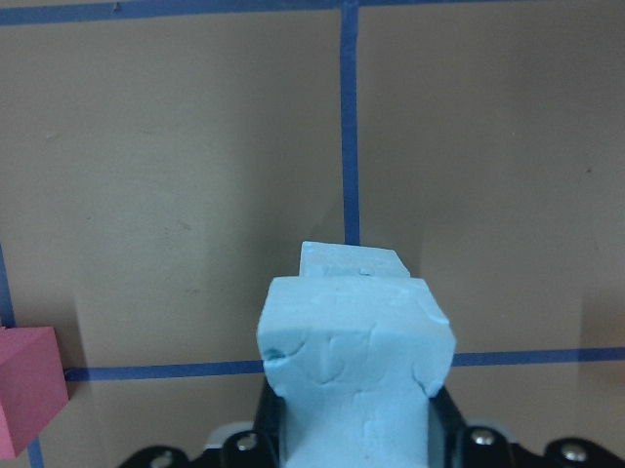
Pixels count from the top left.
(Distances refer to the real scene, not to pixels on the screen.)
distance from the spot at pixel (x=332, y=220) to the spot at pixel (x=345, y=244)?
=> 18mm.
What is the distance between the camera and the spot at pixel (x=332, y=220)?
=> 299mm.
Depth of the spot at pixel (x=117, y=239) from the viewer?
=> 302mm.
